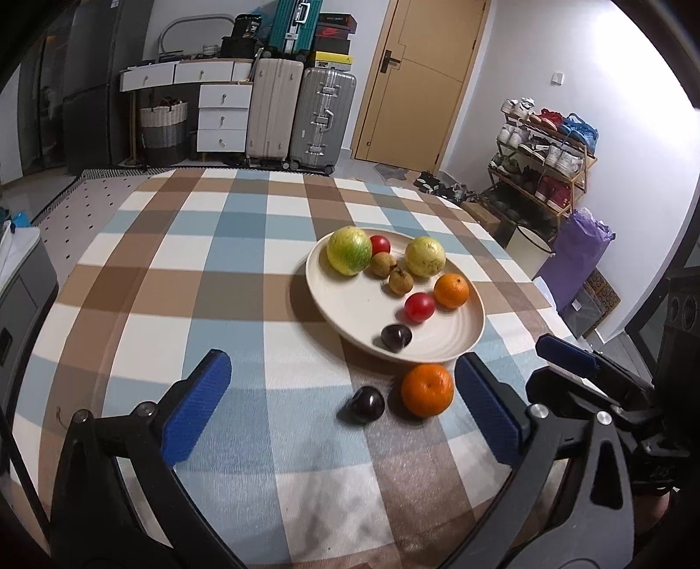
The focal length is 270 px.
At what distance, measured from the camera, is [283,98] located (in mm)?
1396

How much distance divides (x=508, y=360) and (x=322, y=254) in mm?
243

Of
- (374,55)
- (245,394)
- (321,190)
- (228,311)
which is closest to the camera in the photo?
(245,394)

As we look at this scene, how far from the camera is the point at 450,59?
5.542ft

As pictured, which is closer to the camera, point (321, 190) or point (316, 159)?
point (321, 190)

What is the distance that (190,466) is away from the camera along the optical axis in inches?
4.60

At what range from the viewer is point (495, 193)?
1.610 m

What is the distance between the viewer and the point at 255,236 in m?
0.318

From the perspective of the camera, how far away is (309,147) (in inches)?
64.62

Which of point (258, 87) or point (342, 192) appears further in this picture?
point (258, 87)

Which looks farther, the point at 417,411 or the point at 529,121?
the point at 529,121

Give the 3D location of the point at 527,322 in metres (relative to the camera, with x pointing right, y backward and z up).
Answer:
(0.263, -0.312, -0.069)

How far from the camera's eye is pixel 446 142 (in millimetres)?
2271

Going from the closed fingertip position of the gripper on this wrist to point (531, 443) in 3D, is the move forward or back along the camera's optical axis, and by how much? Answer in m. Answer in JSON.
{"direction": "back", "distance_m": 0.081}

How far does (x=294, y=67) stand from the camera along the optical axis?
1.268m

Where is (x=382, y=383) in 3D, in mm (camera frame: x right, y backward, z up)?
(32, -203, -89)

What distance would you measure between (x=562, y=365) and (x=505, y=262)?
1.103 feet

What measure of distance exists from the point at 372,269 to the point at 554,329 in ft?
1.006

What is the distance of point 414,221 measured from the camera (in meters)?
0.460

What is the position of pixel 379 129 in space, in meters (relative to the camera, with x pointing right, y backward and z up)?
(0.322, -2.119, 1.269)

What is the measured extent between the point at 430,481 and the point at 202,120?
193.1 centimetres

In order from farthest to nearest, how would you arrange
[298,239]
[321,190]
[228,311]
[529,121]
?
[529,121] > [321,190] > [298,239] > [228,311]

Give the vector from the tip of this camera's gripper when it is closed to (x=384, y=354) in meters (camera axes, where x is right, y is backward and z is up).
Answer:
(0.032, -0.064, -0.025)

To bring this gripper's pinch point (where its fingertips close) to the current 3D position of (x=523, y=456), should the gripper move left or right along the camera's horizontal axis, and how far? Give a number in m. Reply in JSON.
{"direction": "right", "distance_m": 0.048}

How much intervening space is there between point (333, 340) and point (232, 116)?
1729 millimetres

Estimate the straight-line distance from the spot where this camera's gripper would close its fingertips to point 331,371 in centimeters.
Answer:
8.4

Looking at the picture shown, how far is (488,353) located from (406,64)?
2390 millimetres
